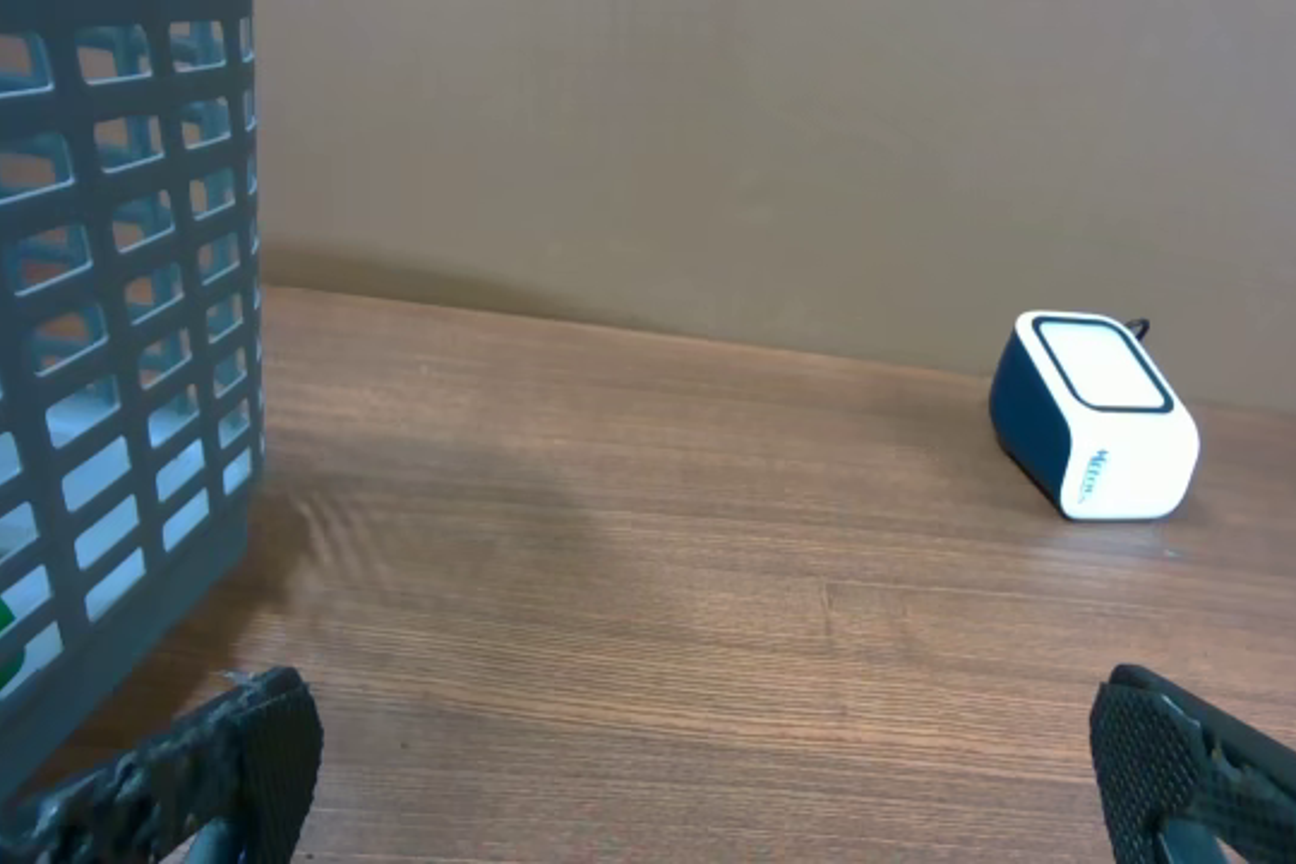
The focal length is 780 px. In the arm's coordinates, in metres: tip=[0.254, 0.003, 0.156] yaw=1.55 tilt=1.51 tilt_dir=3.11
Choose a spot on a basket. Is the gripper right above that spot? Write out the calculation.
Basket: at (102, 399)
Spot straight below the gripper: below the image
Gap right in the image ~ -0.178 m
Gap up in the image ~ 0.143 m
Image right, in the arm's axes = (cos(yaw), sin(yaw)) = (cos(1.55), sin(1.55)) = (0.021, 1.000)
Image up, in the arm's axes = (-sin(yaw), cos(yaw)) = (-1.000, 0.021)
Move = gap right * image right + gap up * image up = -0.178 * (0.021, 1.000) + 0.143 * (-1.000, 0.021) = (-0.147, -0.175) m
New position = tip + move = (0.254, 0.003) + (-0.147, -0.175) = (0.107, -0.172) m
Length of the move = sqrt((-0.147)**2 + (-0.175)**2) = 0.229 m
Lined up (within 0.02 m)? 0.229 >= 0.02, so no
